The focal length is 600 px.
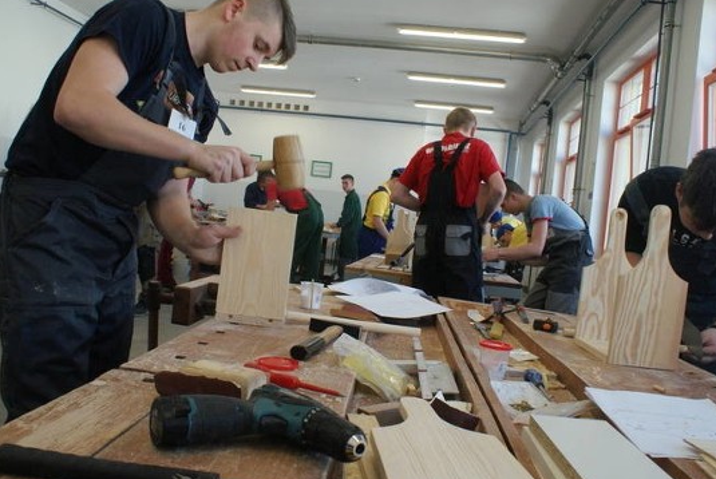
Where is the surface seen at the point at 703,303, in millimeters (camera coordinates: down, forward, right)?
(219, 2120, 1194)

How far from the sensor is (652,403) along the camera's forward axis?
3.70 feet

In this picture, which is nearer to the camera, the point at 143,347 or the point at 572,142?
the point at 143,347

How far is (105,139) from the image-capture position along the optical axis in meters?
1.07

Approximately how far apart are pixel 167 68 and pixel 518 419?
40.3 inches

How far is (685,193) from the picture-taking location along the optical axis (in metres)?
1.73

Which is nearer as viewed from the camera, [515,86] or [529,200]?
[529,200]

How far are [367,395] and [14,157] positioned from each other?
870 millimetres

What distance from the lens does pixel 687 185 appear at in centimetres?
172

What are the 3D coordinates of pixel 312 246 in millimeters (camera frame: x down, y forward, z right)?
(86, 7116, -545)

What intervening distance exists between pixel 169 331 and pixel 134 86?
392 cm

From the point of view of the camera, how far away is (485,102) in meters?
11.1

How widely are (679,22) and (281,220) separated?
4.88 meters

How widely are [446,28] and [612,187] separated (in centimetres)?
278

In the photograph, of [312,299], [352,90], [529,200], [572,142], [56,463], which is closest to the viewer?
[56,463]

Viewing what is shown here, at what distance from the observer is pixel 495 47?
25.8ft

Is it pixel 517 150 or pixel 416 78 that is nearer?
pixel 416 78

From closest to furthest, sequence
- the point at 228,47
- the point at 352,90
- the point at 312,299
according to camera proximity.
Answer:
the point at 228,47 < the point at 312,299 < the point at 352,90

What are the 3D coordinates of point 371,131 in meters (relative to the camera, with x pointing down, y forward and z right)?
(-2.29, 12.69, 0.28)

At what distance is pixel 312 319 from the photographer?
1.50 metres

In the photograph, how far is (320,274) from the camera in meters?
8.76

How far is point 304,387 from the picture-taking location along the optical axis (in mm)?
989

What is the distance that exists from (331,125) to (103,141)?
11.9 meters
